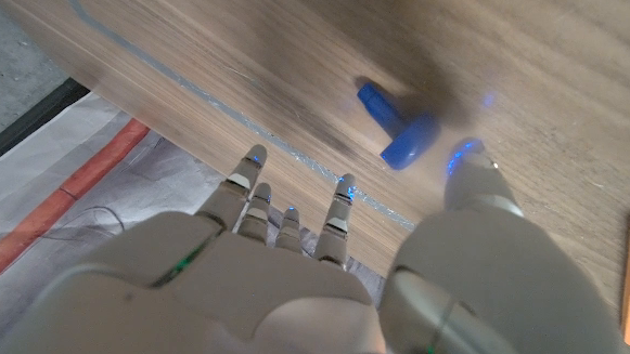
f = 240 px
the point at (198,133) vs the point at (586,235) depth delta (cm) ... 20
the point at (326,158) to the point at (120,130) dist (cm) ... 46
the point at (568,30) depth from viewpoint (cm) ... 9
